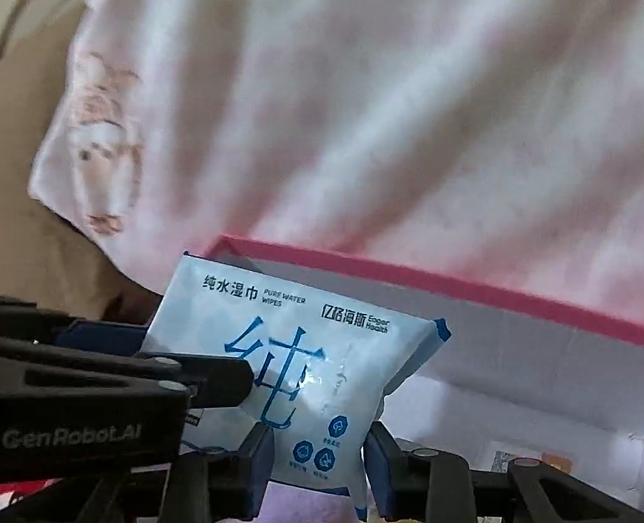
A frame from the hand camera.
Not the pixel distance, the real one: how far is the spot at <147, 118> from the spot at <623, 446>? A rough figure will do. 36 cm
I want to know how far the spot at <144, 169> is from the spot at <39, 376>. A rough figure will do. 23 cm
How far does the spot at <255, 365> sit from the spot at <90, 51>? A rough figure will do. 25 cm
How much distance separates the camera from the spot at <255, 365>? A rough figure will do. 17 cm
The spot at <90, 51> — depth? A rough figure will do. 27 cm
So is the spot at <623, 446> further from the camera than 40 cm, would you say? No
What's the z-distance of the spot at <147, 118> from the camera? A rough figure will do. 27 cm
How far does the spot at <510, 225> lie from the point of view of this shot? A rough figure will do. 22 cm
